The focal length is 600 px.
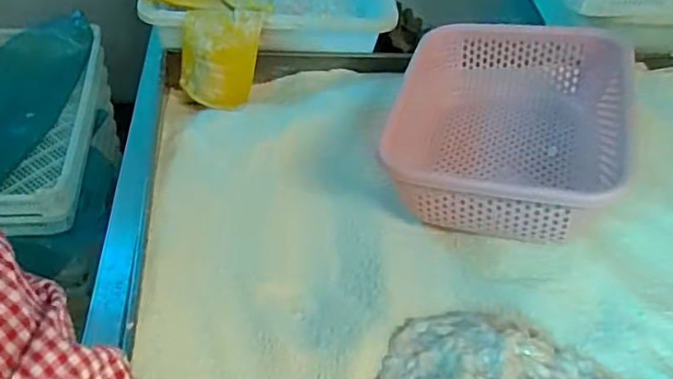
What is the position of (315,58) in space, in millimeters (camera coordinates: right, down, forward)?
(-30, -173, 801)

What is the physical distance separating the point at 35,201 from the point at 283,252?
503 mm

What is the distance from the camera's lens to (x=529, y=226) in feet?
2.096

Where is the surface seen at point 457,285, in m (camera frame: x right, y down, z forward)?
(0.121, 0.097, 0.632)

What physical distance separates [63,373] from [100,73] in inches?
35.64

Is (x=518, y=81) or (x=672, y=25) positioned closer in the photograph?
(x=518, y=81)

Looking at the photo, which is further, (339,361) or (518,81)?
(518,81)

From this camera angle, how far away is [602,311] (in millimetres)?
617

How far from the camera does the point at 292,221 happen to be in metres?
0.675

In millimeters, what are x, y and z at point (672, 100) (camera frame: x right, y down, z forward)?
(455, -122, 879)

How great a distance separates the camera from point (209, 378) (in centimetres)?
53.9

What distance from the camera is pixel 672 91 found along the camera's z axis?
0.904 meters

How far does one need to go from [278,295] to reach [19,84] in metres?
0.756

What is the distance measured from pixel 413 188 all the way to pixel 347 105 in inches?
7.60

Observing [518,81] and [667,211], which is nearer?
[667,211]

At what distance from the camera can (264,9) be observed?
2.362ft

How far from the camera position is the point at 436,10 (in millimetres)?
1089

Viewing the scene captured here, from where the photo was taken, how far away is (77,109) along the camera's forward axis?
1029mm

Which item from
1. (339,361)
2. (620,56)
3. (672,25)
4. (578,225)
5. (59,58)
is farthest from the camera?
(59,58)

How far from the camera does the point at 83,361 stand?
33.7cm

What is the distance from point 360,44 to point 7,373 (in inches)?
23.21

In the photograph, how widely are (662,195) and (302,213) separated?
16.08 inches

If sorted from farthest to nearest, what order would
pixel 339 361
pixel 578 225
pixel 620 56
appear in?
pixel 620 56
pixel 578 225
pixel 339 361
